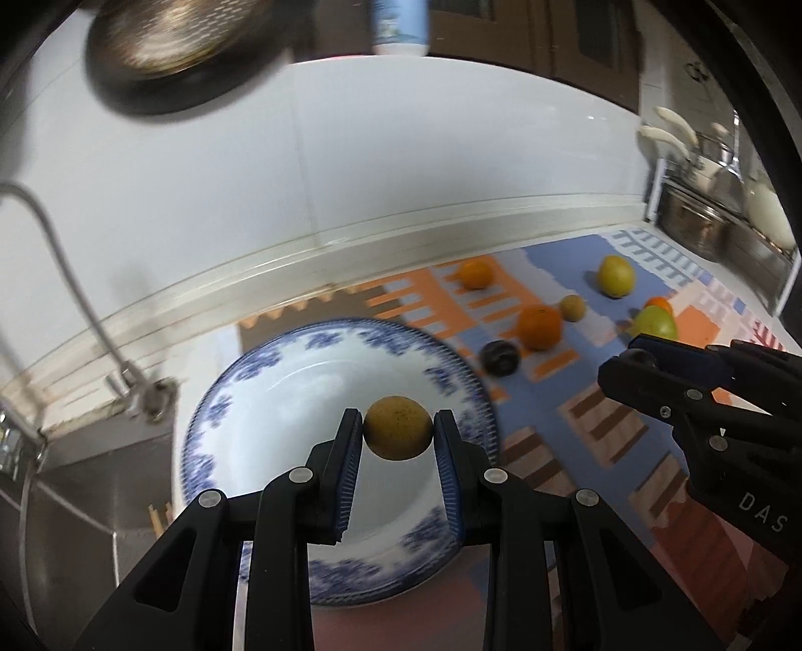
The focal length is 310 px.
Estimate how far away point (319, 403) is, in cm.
21.3
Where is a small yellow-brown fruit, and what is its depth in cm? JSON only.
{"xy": [396, 425], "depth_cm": 11.8}
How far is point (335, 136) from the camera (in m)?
0.244
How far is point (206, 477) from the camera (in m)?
0.161
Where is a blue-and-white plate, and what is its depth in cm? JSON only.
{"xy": [260, 400], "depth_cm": 21.5}
